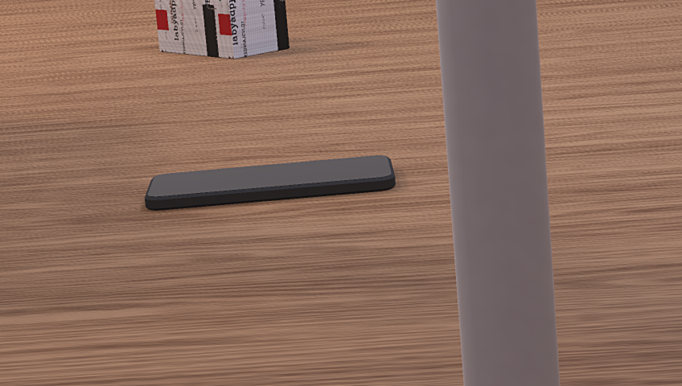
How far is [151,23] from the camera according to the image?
2.00 m

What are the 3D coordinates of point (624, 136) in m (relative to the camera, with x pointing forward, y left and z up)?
(1.193, -0.178, 0.036)

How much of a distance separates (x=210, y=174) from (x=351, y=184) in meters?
0.10

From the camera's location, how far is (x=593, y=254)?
0.91 metres

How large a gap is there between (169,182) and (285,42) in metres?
0.60

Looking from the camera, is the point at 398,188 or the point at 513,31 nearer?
the point at 513,31

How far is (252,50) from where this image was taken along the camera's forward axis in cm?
169.4

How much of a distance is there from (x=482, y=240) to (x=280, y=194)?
0.56 metres

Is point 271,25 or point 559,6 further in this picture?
point 559,6

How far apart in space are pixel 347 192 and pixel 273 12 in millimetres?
636

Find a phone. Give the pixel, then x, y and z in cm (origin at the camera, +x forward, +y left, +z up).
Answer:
[270,182], at (110.2, 4.1, 0.6)

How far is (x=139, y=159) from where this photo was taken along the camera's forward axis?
125.3 centimetres

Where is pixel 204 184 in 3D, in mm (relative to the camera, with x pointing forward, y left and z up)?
(1114, 80, 5)

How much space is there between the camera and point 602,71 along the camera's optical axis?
144.6 centimetres

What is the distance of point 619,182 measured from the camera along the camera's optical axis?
1065 millimetres

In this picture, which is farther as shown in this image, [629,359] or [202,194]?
[202,194]

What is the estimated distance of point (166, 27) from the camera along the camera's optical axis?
5.762 ft

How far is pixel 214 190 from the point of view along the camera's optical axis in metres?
1.09
